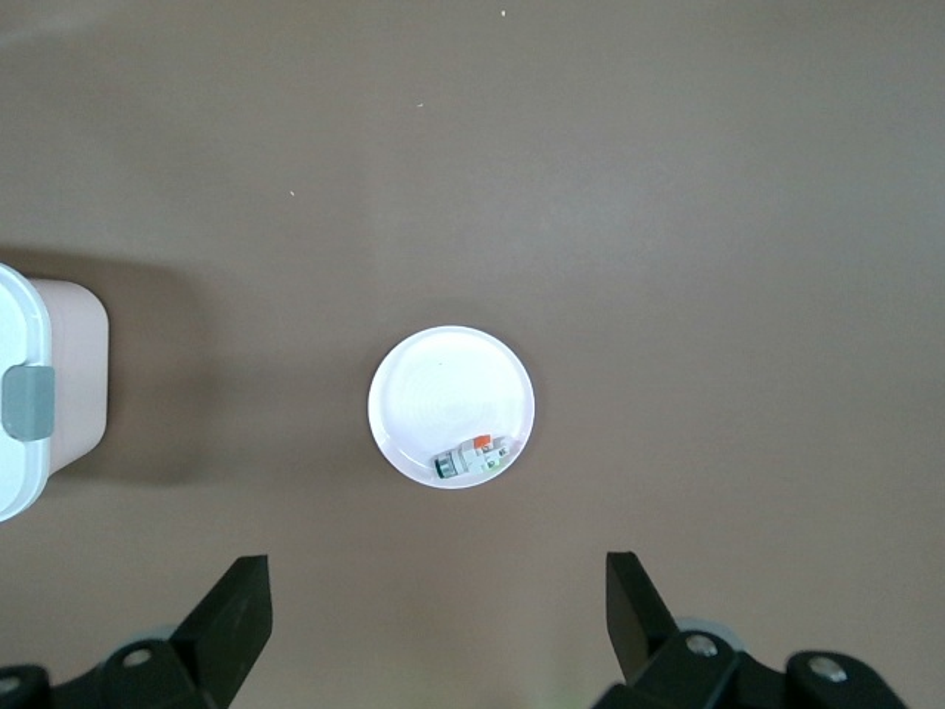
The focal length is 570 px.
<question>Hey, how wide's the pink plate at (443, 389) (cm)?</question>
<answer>My estimate is 18.6 cm.</answer>
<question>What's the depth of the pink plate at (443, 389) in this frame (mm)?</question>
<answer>Roughly 646 mm.</answer>
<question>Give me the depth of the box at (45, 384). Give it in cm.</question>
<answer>Roughly 48.9 cm from the viewpoint.</answer>
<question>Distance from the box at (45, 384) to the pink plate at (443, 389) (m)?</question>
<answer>Close to 0.371 m.</answer>
